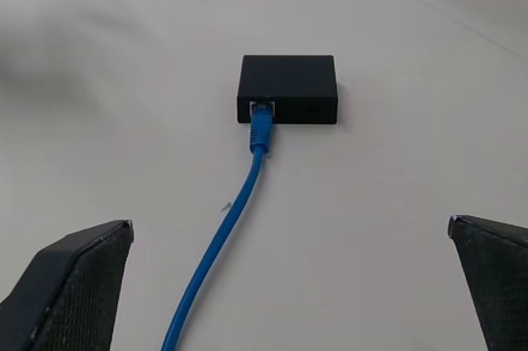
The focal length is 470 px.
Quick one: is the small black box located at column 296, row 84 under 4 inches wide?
Yes.
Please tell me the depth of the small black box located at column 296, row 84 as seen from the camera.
26.0 centimeters.
